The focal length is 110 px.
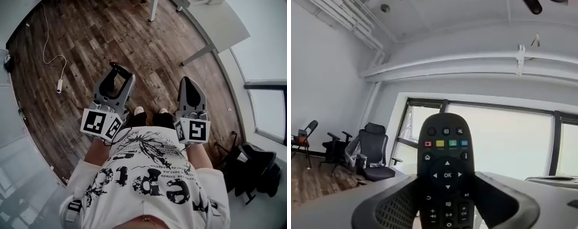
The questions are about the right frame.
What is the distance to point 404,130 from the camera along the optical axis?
2.362m

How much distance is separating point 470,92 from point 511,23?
1412 millimetres

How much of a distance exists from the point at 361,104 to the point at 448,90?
7.245 feet

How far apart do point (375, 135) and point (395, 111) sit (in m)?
0.620

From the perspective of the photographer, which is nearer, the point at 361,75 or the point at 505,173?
the point at 505,173

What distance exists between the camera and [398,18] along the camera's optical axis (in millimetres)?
2028

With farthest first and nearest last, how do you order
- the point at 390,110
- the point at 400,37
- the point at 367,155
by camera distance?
1. the point at 400,37
2. the point at 390,110
3. the point at 367,155

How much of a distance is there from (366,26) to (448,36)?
5.715ft

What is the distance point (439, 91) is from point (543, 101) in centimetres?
139.5

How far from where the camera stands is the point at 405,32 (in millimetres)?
2395

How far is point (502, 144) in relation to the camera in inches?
53.47

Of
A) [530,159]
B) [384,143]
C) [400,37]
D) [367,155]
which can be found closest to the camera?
[530,159]

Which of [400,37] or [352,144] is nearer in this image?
[352,144]

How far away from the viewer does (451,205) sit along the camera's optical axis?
0.091 meters

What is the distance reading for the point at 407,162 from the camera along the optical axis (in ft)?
6.729

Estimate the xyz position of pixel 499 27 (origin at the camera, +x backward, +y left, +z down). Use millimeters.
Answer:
(-1430, -1003, -1428)

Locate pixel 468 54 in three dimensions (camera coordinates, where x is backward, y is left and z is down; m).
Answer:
(-1.046, -0.332, -0.614)

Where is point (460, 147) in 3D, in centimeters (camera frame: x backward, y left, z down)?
(-10.0, -2.4, 3.1)

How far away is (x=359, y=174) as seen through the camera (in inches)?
49.72

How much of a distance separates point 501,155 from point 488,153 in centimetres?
18.8

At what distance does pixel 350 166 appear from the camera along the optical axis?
5.783ft

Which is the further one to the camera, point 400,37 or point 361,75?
point 400,37

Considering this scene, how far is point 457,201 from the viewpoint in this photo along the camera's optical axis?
9.1 cm
